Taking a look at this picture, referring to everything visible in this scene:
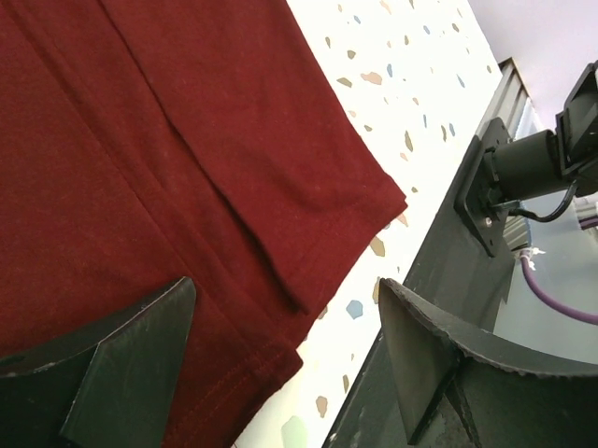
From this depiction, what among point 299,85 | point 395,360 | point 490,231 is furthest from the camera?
point 490,231

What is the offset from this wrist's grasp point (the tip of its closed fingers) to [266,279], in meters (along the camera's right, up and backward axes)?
(-0.011, -0.001, -0.031)

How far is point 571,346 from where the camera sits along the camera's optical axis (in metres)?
0.46

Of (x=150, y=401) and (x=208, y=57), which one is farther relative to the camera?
(x=208, y=57)

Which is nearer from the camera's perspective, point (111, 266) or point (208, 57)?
point (111, 266)

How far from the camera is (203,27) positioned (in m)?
0.18

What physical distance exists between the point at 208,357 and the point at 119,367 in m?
0.07

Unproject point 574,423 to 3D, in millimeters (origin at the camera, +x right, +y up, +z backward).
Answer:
(36, -26, -48)

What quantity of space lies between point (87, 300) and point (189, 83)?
105 mm

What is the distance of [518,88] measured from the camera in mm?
563

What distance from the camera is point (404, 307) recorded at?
0.11 m

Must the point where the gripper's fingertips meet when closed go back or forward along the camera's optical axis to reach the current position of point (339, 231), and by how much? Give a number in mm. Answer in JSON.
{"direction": "forward", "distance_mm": 68}

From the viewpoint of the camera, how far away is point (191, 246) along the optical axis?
0.15 m

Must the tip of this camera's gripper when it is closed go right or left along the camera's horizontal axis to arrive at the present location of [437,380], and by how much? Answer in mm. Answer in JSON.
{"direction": "right", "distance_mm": 40}

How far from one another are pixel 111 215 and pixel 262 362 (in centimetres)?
8.9

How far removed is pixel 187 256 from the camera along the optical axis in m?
0.15

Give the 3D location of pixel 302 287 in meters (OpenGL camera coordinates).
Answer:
(-0.001, -0.031, -0.186)

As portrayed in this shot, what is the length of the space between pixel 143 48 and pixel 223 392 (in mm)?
152

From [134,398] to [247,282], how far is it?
0.08m

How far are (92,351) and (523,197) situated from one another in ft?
1.31

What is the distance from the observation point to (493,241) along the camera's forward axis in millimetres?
356

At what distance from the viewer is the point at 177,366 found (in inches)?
5.03

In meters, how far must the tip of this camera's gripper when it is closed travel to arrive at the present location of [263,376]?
0.05

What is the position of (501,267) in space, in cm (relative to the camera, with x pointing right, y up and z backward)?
(19.8, -4.1, -36.6)

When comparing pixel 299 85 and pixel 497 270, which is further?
pixel 497 270

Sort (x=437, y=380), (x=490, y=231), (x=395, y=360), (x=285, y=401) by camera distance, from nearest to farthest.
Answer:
(x=437, y=380) → (x=395, y=360) → (x=285, y=401) → (x=490, y=231)

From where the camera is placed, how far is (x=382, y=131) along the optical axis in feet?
0.93
